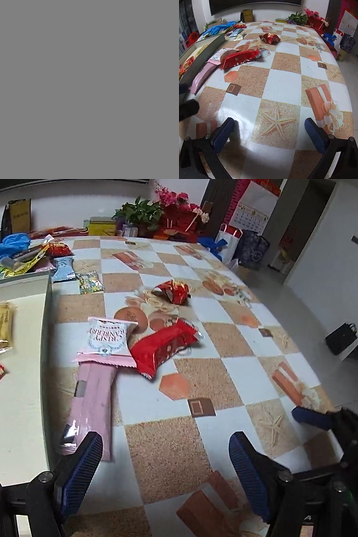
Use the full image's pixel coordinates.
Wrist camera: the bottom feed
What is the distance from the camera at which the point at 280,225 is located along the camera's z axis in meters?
2.62

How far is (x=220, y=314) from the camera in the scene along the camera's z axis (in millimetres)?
312

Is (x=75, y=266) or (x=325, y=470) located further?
(x=75, y=266)

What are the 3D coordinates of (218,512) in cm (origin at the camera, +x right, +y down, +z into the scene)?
(3.3, 11.8, 12.5)

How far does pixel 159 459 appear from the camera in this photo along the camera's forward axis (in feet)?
0.47

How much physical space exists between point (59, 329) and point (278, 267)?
391.7cm

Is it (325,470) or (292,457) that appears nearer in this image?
(325,470)

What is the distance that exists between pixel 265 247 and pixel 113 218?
116.6 centimetres

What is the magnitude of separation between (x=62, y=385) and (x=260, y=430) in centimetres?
19.5

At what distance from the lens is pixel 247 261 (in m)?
1.51

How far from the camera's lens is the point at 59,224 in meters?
1.10

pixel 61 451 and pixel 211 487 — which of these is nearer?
pixel 61 451

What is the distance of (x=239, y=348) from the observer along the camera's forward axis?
10.61 inches

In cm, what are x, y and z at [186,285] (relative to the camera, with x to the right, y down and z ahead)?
(1.1, -10.6, 28.9)

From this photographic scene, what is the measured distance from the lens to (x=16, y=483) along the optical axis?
9.1cm

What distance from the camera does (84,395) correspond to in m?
0.14

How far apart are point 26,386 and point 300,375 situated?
0.34m
